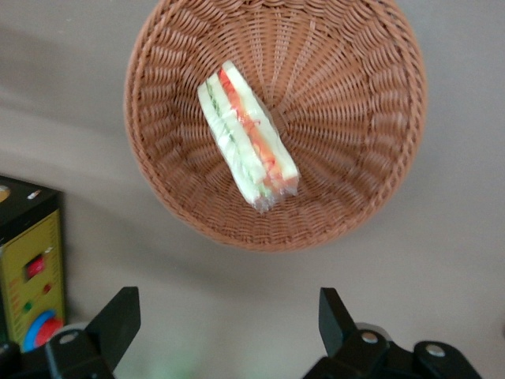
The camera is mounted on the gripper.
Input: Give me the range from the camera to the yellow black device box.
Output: About 16.1 inches
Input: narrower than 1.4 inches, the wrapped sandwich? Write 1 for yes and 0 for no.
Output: 0
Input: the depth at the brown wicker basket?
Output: About 12.5 inches
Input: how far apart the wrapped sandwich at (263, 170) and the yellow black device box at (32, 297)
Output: About 14.9 inches
